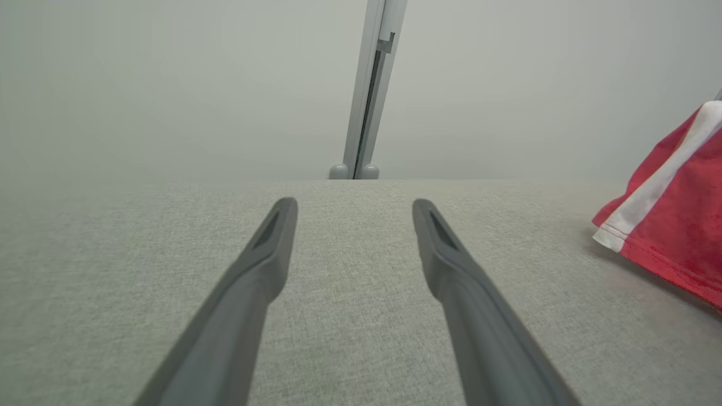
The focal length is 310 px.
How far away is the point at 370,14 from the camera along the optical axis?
0.50m

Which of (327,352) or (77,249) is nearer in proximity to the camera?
(327,352)

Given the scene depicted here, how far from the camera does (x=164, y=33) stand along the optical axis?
1.437ft

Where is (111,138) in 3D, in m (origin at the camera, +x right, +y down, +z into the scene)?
(-0.416, -0.107, 0.497)

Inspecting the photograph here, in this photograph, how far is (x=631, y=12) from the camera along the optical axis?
0.62 metres

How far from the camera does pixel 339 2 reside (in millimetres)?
476

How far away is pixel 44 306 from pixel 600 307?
340 millimetres

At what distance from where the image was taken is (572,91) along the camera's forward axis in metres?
0.70

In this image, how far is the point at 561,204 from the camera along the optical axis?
0.36 m

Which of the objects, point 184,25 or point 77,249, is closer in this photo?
point 77,249

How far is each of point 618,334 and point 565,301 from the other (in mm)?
34

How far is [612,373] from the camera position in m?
0.17

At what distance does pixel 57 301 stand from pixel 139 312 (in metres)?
0.05

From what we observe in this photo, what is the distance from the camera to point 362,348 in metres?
0.16

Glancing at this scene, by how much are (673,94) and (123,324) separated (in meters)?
1.24

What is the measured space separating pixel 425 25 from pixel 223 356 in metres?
0.60

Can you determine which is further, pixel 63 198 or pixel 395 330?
pixel 63 198

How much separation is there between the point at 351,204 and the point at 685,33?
1009 millimetres

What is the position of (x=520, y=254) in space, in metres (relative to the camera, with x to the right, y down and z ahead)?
(0.132, 0.043, 0.251)

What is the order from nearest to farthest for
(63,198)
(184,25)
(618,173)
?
(63,198) → (184,25) → (618,173)

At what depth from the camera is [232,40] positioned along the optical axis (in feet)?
1.53

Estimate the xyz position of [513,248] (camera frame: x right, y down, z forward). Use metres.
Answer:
(0.129, 0.039, 0.258)

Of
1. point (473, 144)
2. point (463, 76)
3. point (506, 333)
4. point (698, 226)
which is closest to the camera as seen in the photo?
point (506, 333)
